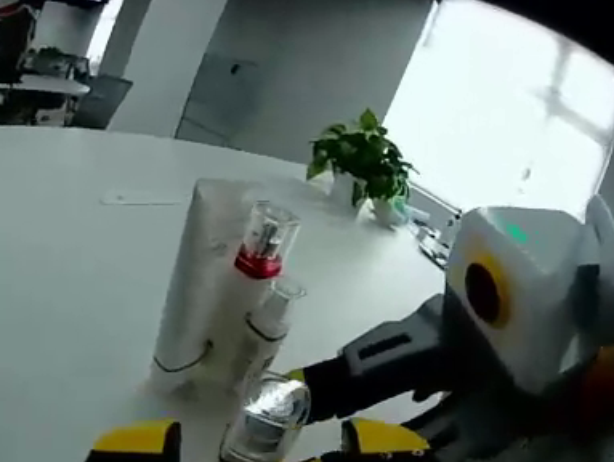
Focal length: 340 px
- Please estimate how far the counter seen at (16, 255) lies from the spot at pixel (135, 97). Give it in feet. Answer in JSON.
- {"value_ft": 9.1}
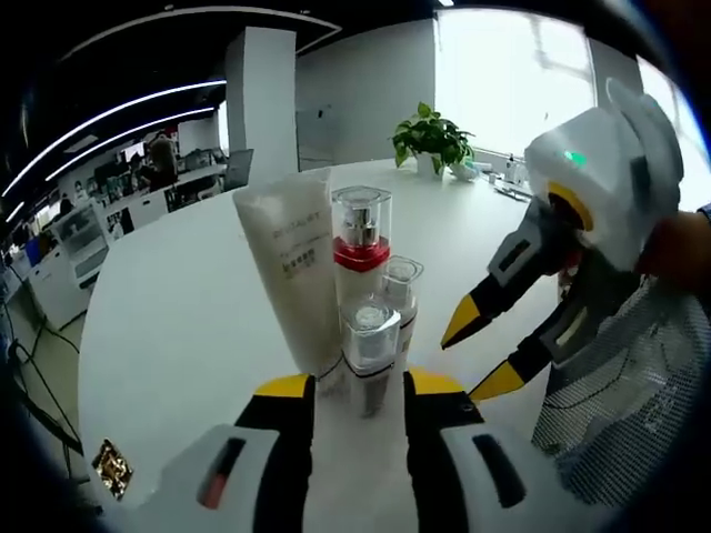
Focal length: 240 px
- Please estimate how far the white table seen at (178, 322) lies from the spot at pixel (293, 152). Give it in feet. Answer in JSON.
- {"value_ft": 10.0}
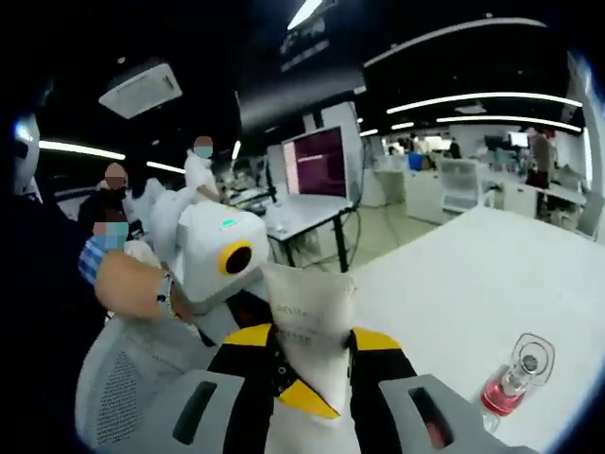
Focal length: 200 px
- Please estimate how far the spot at pixel (269, 189) lies from the monitor seen at (317, 160). Give it in feet. Answer in JSON.
- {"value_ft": 2.8}
